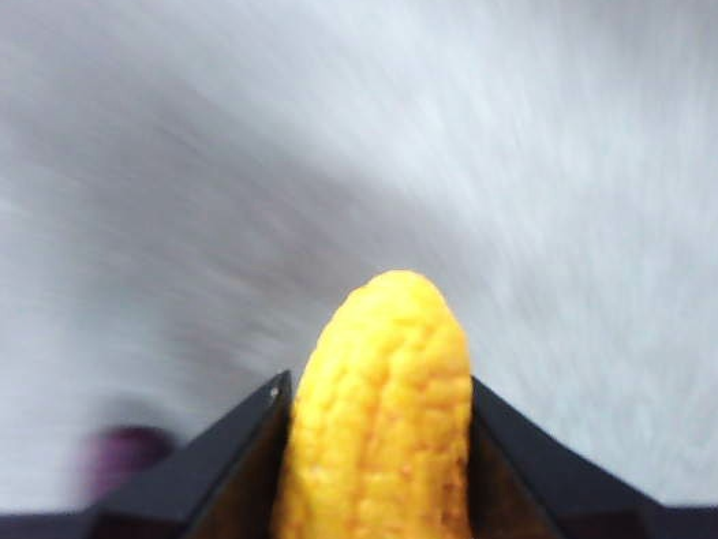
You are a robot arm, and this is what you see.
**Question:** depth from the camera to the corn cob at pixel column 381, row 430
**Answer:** 97 millimeters

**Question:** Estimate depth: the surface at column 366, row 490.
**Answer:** 95 millimeters

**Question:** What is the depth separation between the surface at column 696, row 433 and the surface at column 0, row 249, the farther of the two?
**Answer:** 59 millimeters

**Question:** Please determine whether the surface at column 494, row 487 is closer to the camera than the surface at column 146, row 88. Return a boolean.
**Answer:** true

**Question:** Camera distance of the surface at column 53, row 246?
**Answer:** 264 millimeters

